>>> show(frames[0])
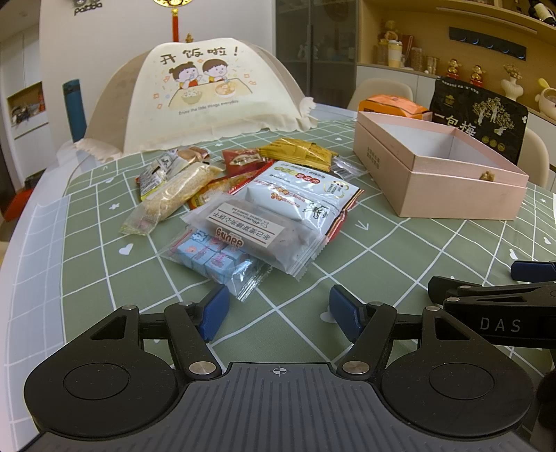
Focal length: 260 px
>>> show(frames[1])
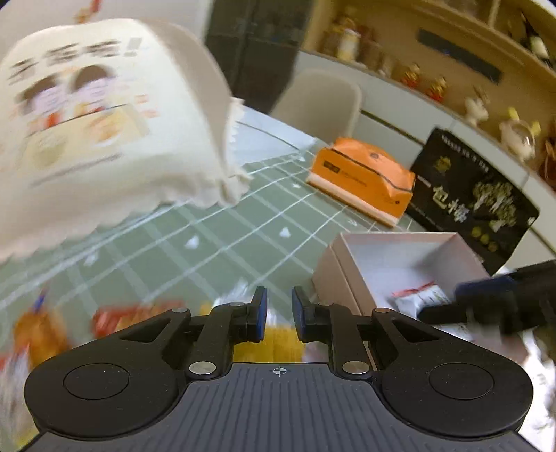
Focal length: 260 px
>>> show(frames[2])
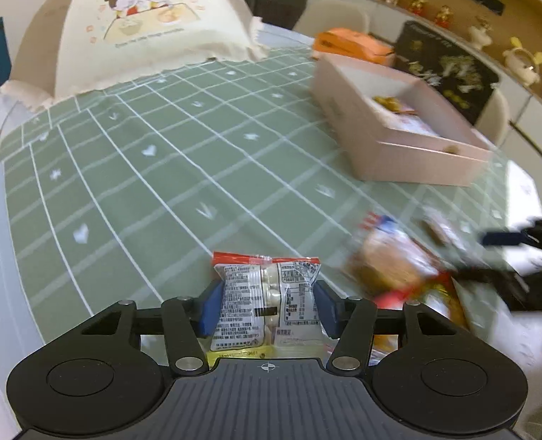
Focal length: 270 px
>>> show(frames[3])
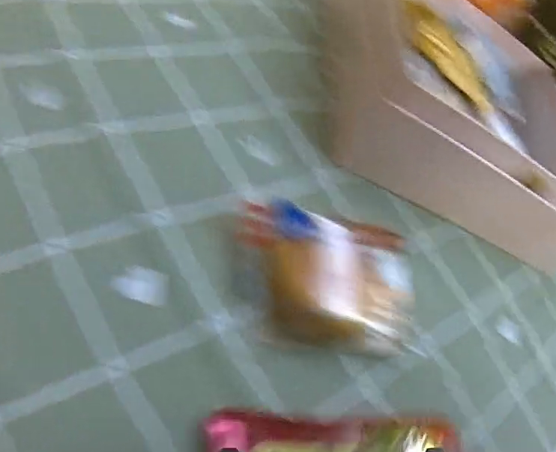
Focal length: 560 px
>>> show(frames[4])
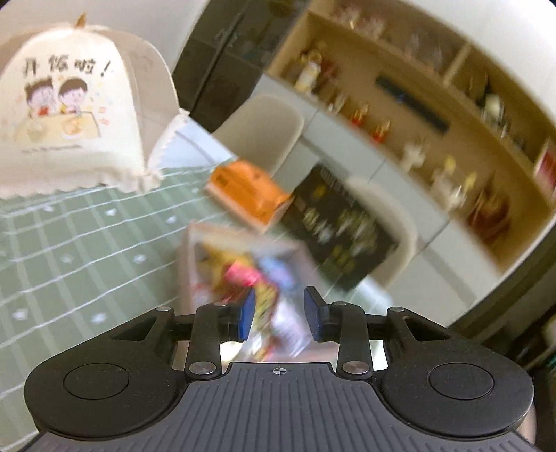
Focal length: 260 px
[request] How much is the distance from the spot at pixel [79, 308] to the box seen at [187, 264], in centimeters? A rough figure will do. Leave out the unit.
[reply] 15
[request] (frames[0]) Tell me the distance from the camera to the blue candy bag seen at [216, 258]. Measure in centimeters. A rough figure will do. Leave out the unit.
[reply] 18
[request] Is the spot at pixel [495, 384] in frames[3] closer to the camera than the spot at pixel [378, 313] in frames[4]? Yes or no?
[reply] Yes
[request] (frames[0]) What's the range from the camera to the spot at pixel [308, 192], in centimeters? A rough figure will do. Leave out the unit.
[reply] 23
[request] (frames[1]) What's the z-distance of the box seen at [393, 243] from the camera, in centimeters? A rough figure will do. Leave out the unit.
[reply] 25
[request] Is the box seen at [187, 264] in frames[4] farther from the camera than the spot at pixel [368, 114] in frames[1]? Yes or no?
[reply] No
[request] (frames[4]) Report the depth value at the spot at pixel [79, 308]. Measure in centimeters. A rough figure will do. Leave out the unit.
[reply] 23
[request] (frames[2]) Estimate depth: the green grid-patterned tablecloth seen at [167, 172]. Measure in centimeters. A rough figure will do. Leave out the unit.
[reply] 23
